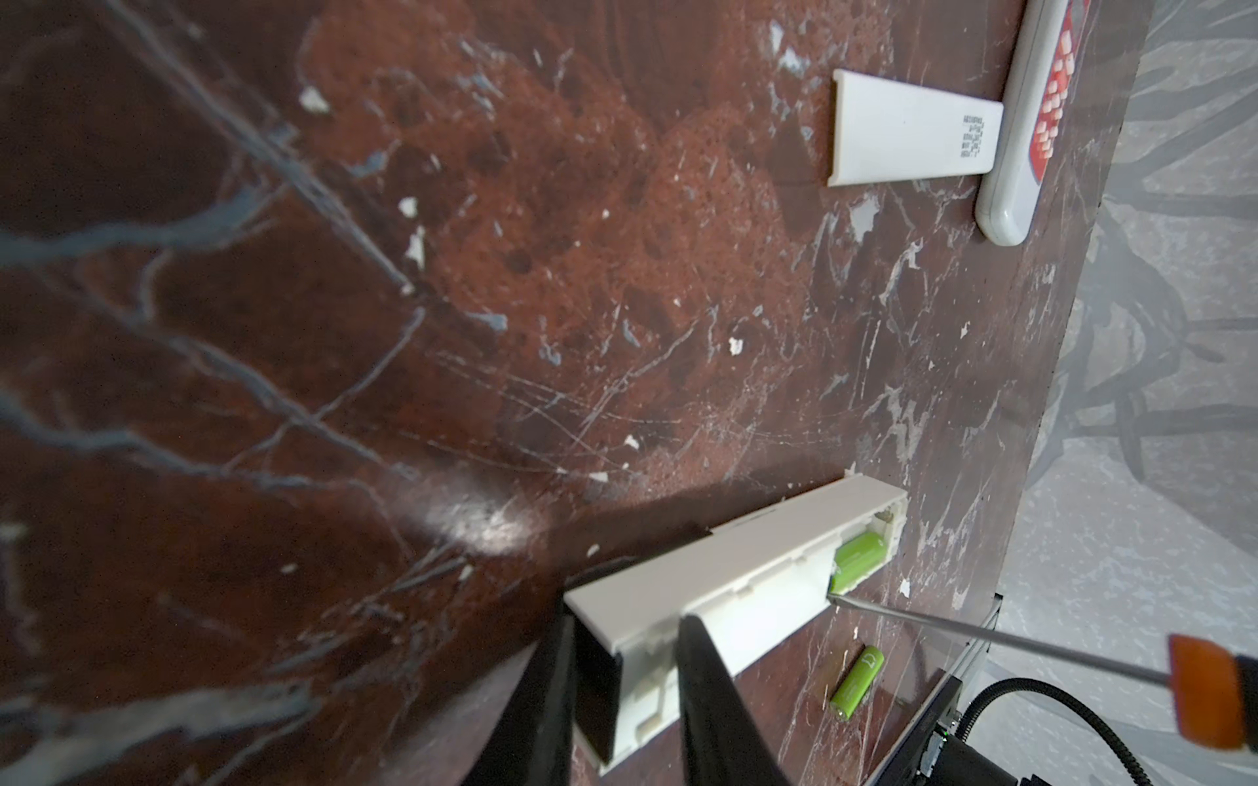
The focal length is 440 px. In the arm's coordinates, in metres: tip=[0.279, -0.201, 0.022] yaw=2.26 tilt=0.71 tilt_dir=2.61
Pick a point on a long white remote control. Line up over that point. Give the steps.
Long white remote control: pixel (1037, 88)
Going straight down, the gripper lands at: (623, 646)
Offset right in the picture ≈ 0.252 m
Offset up in the picture ≈ 0.154 m
Picture right, in the arm's axes = (cos(yaw), sin(yaw)) = (cos(2.26), sin(2.26)) = (-0.636, 0.772)
Picture up, in the arm's axes = (-sin(yaw), cos(yaw)) = (-0.772, -0.636)
Move = offset right × picture right + offset up × picture up = 0.252 × (-0.636, 0.772) + 0.154 × (-0.772, -0.636) = (-0.279, 0.097) m
Target = tip + move = (0.279, -0.201) + (-0.279, 0.097) = (0.000, -0.104) m
Length of the move = √((-0.279)² + 0.097²) = 0.295 m
Lined up already (within 0.02 m)? 0.295 ≥ 0.02, so no
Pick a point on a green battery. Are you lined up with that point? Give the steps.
Green battery: pixel (849, 694)
Going straight down, the gripper lands at: (623, 646)
Offset right in the picture ≈ 0.165 m
Offset up in the picture ≈ -0.131 m
Picture right, in the arm's axes = (cos(yaw), sin(yaw)) = (cos(2.26), sin(2.26)) = (-0.636, 0.772)
Picture up, in the arm's axes = (-sin(yaw), cos(yaw)) = (-0.772, -0.636)
Move = offset right × picture right + offset up × picture up = 0.165 × (-0.636, 0.772) + (-0.131) × (-0.772, -0.636) = (-0.004, 0.211) m
Target = tip + move = (0.279, -0.201) + (-0.004, 0.211) = (0.275, 0.010) m
Length of the move = √((-0.004)² + 0.211²) = 0.211 m
Lined up (within 0.02 m)? 0.211 ≥ 0.02, so no
